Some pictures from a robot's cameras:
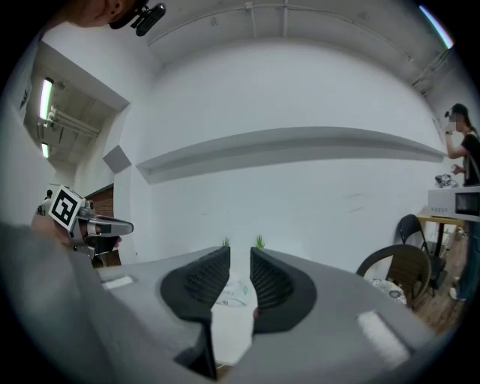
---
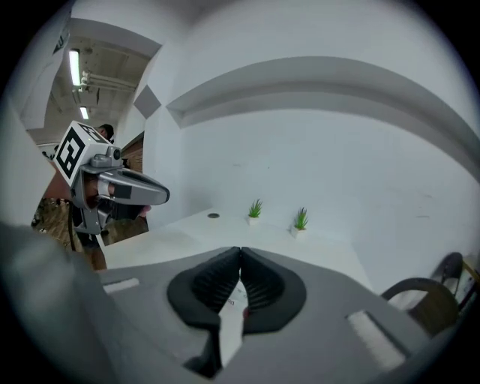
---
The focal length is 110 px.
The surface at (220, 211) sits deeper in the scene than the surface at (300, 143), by 25.8 centimetres.
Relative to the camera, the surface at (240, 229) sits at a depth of 50.7 centimetres.
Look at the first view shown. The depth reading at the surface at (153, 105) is 81.6 centimetres.
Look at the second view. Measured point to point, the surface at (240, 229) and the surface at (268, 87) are 73.2 centimetres apart.
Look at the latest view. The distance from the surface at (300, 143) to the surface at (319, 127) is 11.3 centimetres.
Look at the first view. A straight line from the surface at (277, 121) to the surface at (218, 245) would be 87.5 centimetres long.
